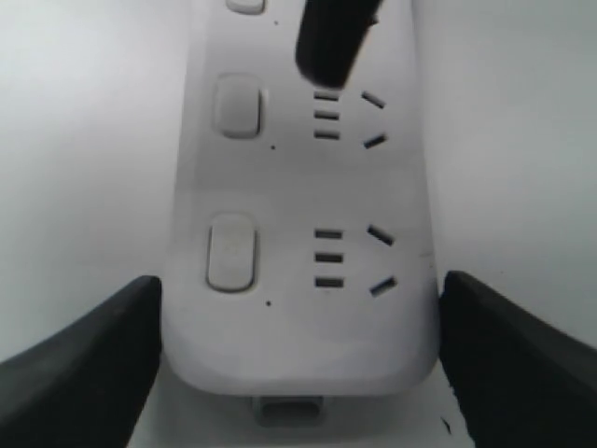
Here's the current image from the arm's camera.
fingertip-to-power strip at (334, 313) distance (m) = 0.01
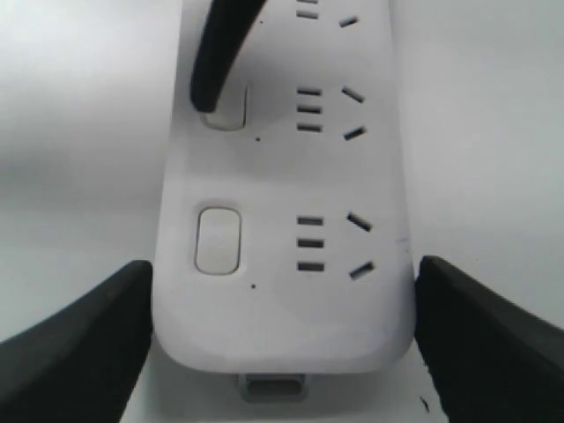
fingertip-to-power strip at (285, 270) distance (m) = 0.01
